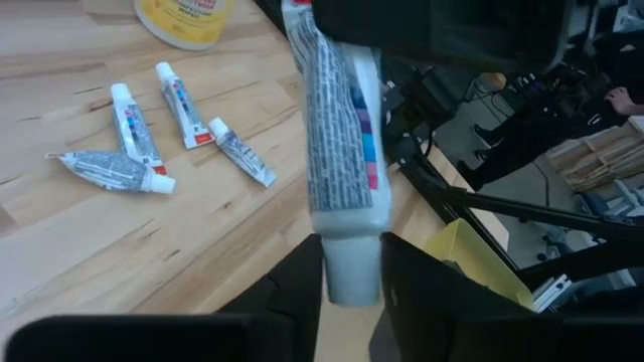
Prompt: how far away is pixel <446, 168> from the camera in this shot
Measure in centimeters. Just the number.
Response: 70.2

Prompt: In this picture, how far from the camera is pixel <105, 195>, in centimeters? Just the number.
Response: 28.5

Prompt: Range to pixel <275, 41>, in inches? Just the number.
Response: 22.3

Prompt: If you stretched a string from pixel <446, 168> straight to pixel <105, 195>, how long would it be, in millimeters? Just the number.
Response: 619

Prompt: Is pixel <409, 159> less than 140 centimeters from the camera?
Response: Yes.

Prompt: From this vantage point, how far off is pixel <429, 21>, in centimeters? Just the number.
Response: 10.0

